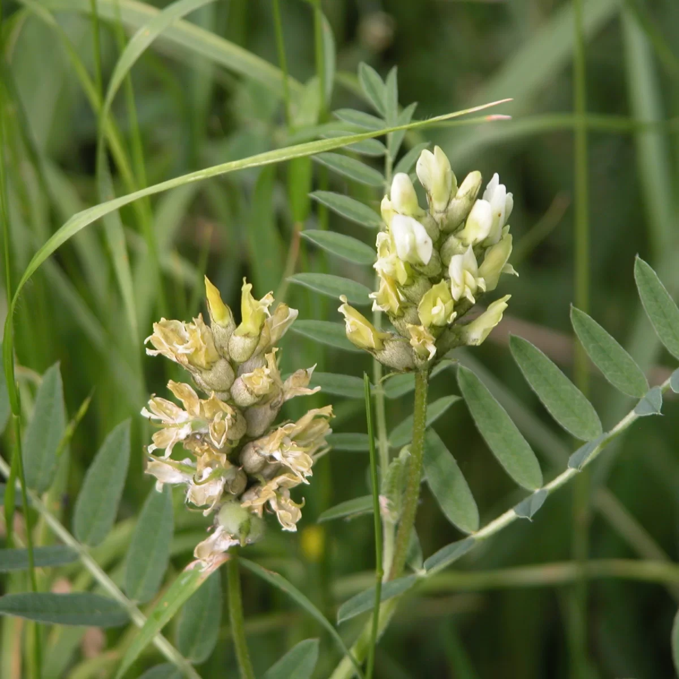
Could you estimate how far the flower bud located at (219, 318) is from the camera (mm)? About 221 mm.
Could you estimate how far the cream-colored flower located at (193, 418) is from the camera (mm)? About 217 mm.
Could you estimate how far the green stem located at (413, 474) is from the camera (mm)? About 223 mm.
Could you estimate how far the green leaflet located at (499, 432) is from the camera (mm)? About 242 mm.
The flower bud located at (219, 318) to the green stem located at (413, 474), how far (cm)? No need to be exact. Best guess: 4 cm.
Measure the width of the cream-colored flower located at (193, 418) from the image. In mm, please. Probably around 7 mm.
